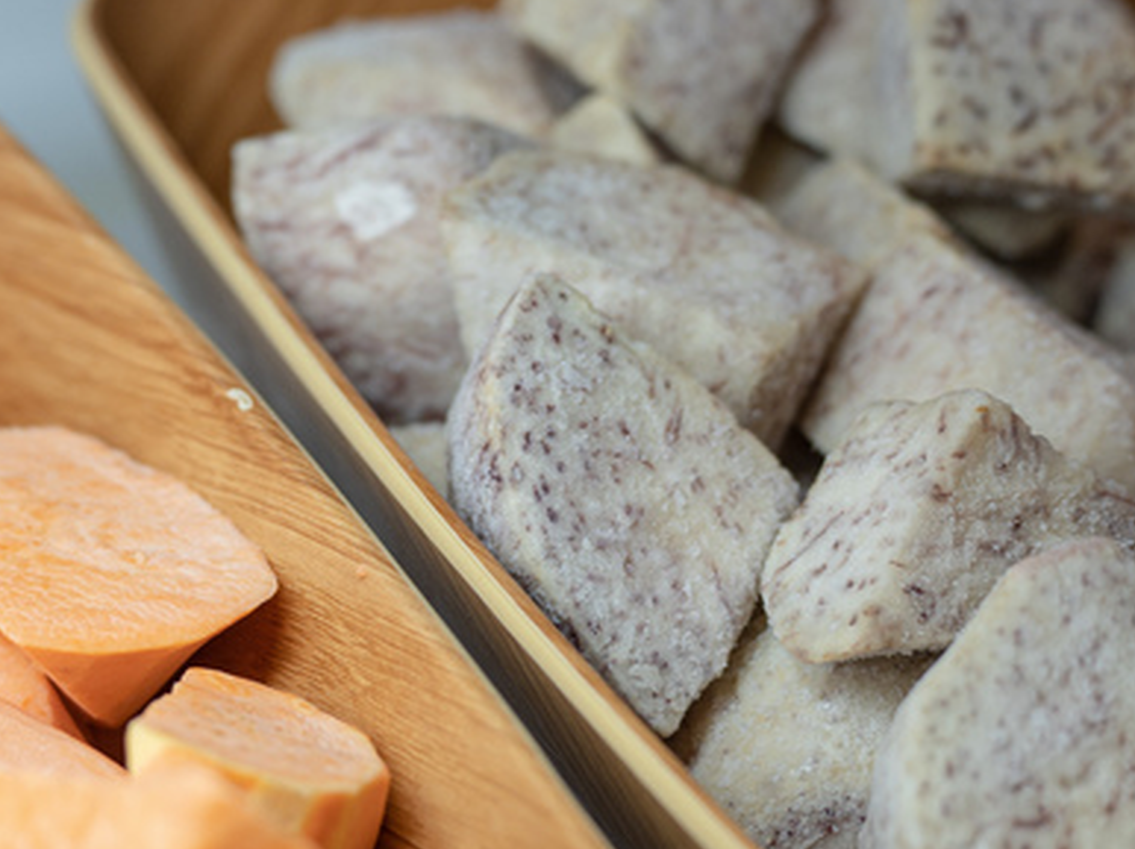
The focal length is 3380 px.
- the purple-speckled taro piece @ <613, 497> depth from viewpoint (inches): 16
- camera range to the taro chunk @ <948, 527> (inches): 16
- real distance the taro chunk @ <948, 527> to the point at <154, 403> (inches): 4
